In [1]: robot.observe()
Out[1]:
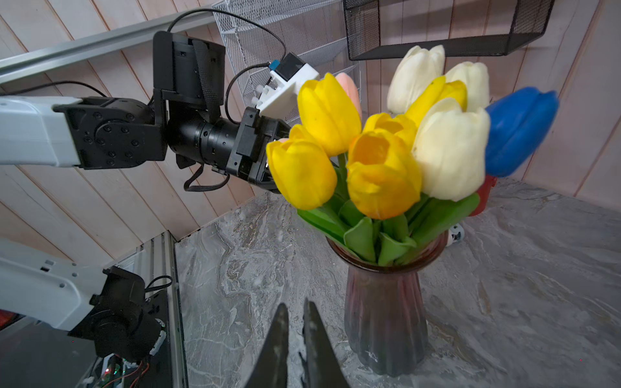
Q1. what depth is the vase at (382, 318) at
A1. 8.8 inches

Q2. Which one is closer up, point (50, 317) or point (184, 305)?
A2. point (50, 317)

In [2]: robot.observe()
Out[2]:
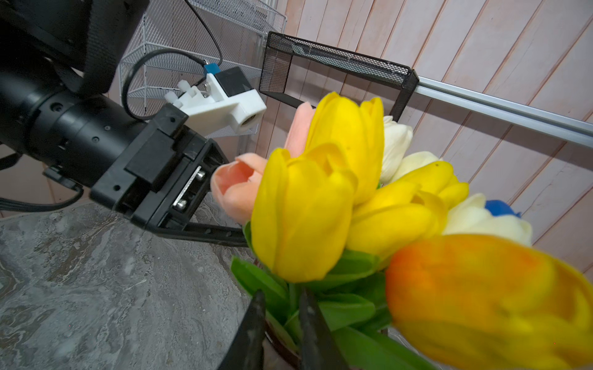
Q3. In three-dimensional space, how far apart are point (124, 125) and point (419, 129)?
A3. 21.6 inches

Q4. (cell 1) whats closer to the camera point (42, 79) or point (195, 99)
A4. point (195, 99)

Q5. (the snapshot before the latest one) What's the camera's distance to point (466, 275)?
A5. 13.5 inches

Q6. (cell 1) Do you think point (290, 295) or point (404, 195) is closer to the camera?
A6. point (404, 195)

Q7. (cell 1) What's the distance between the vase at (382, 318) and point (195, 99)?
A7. 11.5 inches

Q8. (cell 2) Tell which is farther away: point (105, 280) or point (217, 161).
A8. point (105, 280)

